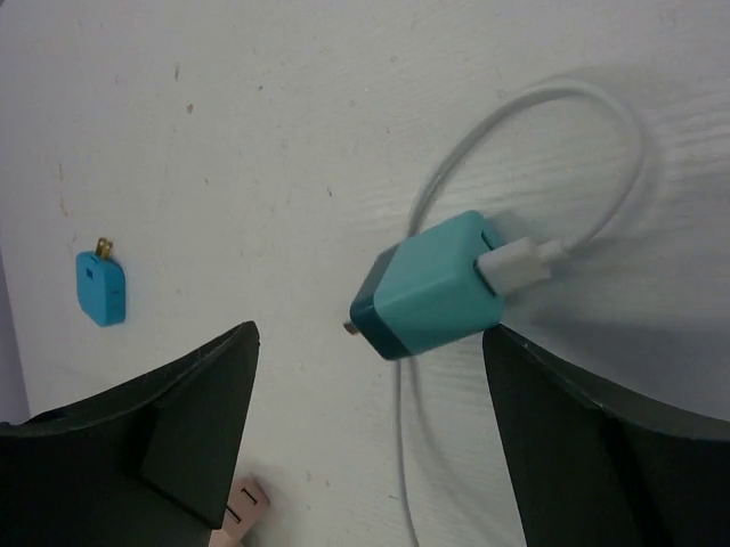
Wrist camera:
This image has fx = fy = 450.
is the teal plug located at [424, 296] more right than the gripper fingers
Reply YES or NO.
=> YES.
